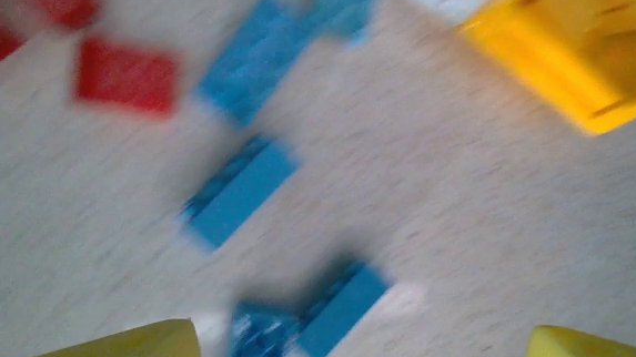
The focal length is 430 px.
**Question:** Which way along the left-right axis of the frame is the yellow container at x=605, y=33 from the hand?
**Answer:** right

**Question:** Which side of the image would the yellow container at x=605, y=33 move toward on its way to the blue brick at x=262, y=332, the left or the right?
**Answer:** left

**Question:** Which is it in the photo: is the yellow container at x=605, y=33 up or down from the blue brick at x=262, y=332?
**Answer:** up

